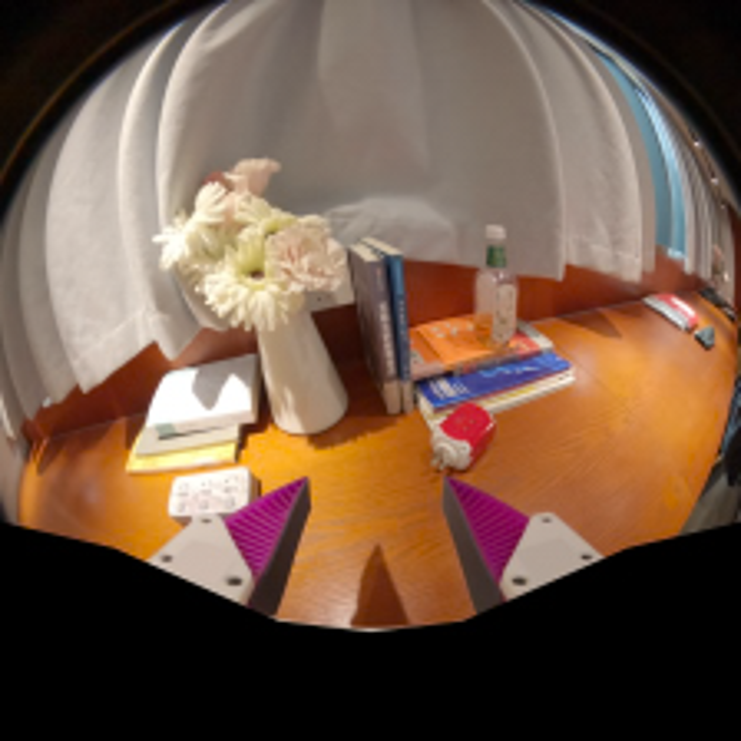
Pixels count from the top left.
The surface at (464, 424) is 2 in above the work surface.
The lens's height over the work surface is 12 in.
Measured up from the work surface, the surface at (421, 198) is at 12 in.
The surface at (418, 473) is 0 in above the work surface.
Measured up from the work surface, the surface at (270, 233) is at 12 in.
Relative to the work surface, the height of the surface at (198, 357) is 4 in.
